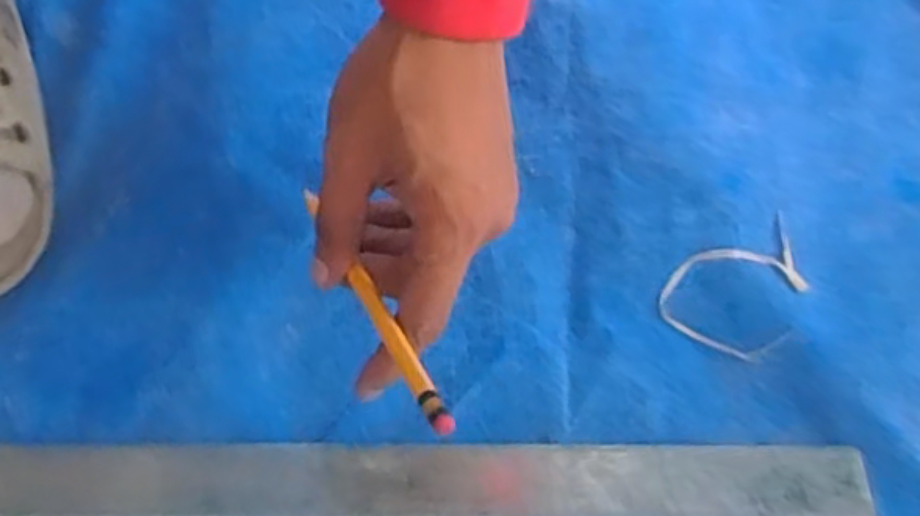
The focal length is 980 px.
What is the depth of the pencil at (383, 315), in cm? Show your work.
Edges: (306, 190), (448, 434)
Actual span across the line of sight ≈ 11.5 cm
Span in pixels = sqrt((448 - 306)^2 + (434 - 190)^2) = 282 px
Depth = focal length * actual span / span in pixels = 980 * 11.5 / 282 = 40.0 cm
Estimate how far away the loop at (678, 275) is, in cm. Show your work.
Edges: (659, 317), (792, 251)
Actual span across the line of sight ≈ 7.0 cm
Span in pixels = sqrt((792 - 659)^2 + (317 - 251)^2) = 148 px
Depth = focal length * actual span / span in pixels = 980 * 7.0 / 148 = 46.4 cm
